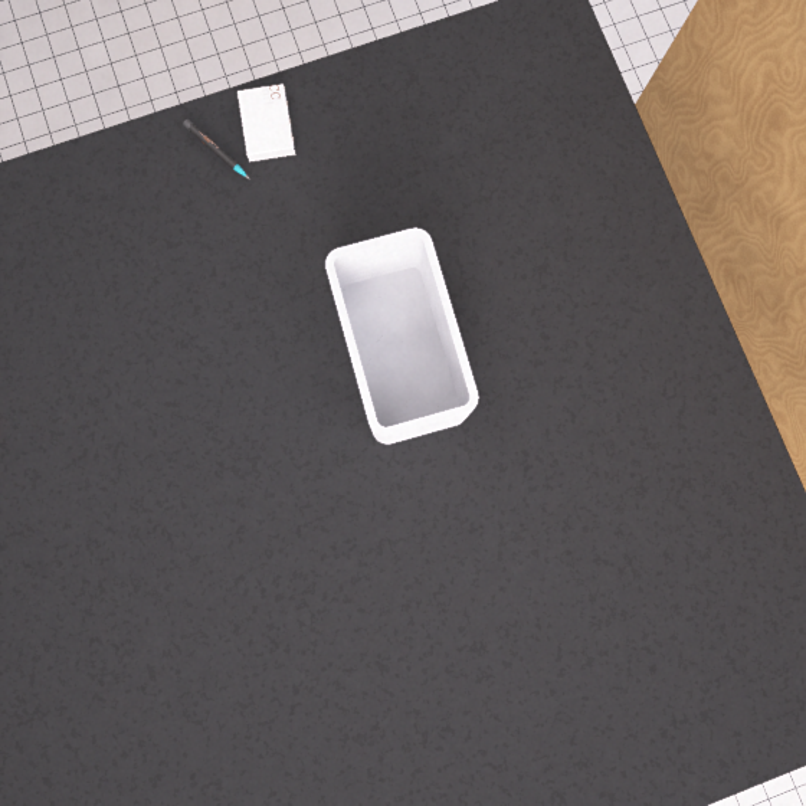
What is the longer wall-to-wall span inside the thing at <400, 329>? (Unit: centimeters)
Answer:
14.9
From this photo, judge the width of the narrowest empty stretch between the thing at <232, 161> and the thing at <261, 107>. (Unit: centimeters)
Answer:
1.1
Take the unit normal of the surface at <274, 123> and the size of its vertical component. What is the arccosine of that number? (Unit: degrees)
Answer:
0
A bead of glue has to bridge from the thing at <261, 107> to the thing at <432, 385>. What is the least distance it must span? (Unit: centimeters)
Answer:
13.8
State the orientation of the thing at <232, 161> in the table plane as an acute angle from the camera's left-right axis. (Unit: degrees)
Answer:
43
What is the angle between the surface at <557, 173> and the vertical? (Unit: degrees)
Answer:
90
